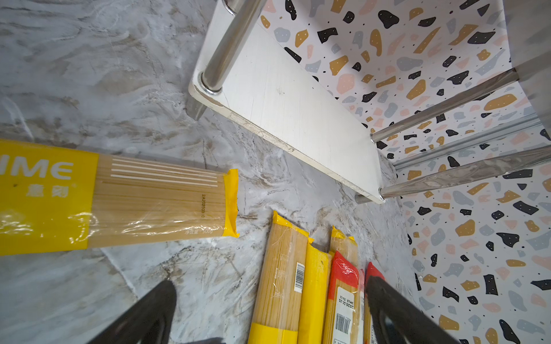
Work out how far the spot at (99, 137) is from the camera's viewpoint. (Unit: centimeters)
21 centimetres
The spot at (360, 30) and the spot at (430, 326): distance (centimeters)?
55 centimetres
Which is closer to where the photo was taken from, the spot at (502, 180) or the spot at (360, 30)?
The spot at (360, 30)
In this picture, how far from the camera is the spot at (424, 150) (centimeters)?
78 centimetres
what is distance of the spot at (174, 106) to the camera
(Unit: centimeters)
27 centimetres
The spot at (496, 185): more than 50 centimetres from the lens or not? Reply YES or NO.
YES
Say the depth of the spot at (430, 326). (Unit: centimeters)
6 centimetres
